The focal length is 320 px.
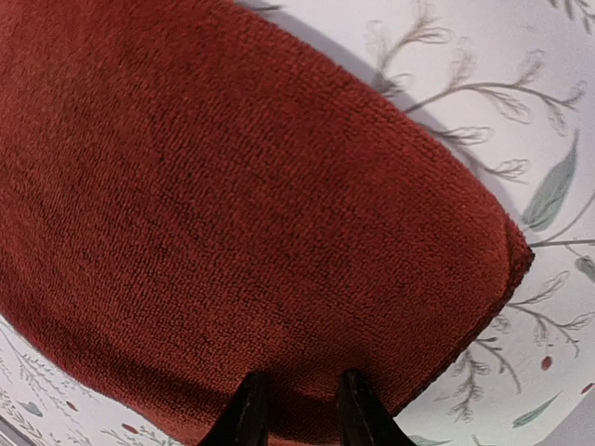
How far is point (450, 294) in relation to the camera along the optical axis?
8.2 centimetres

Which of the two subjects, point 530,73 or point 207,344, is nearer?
point 530,73

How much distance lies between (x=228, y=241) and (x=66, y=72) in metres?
0.07

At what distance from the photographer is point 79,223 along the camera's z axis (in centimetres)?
8.3

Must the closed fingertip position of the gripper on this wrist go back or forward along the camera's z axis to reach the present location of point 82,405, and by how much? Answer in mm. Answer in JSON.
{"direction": "forward", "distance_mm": 18}

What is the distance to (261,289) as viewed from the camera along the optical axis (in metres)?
0.08

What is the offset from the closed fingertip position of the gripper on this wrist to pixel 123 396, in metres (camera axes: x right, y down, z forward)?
(-0.071, 0.017, 0.005)

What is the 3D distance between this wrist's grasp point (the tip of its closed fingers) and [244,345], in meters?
0.02

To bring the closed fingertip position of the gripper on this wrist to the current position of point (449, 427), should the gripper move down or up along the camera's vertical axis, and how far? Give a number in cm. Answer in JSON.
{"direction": "down", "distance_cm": 3.2}

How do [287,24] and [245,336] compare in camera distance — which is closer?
[287,24]

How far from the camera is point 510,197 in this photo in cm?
7.6

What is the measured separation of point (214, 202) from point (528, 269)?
0.10 meters

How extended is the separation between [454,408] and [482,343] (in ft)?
0.10

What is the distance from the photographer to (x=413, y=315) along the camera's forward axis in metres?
0.08

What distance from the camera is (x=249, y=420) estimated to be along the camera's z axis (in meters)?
0.07

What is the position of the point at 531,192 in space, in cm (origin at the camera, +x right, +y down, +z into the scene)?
(6.7, -0.8, 7.5)

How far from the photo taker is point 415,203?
0.250 feet

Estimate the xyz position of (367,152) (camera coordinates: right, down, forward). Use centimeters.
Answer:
(1.7, -1.6, 7.4)

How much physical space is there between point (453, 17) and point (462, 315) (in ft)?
0.28

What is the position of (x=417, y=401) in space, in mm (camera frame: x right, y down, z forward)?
(43, 65, 96)

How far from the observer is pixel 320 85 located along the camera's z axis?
0.232 feet

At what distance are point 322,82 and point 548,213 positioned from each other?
0.08 meters

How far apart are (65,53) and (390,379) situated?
14.5 cm

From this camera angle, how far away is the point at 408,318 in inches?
3.31
